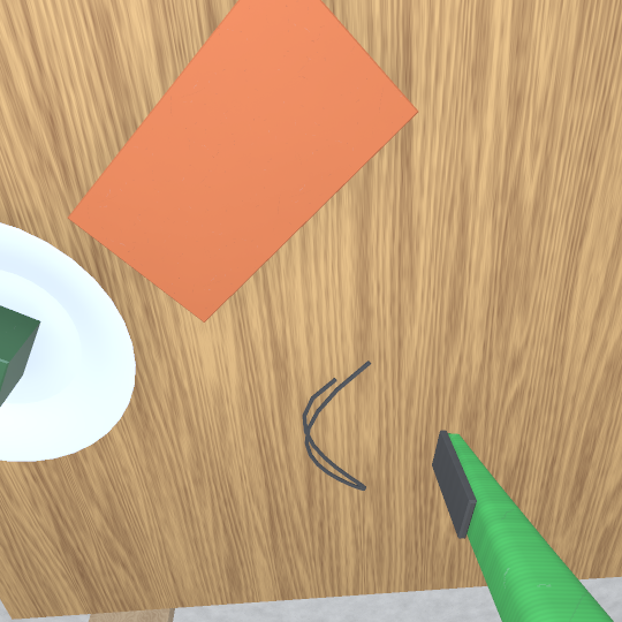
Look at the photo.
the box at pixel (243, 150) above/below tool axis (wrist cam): 6 millimetres up
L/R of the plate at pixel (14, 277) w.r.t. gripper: Left
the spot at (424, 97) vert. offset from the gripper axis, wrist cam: 32 millimetres up
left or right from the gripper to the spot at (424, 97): Right
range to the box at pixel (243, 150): 310 millimetres
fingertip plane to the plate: 274 millimetres
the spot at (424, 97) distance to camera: 327 millimetres
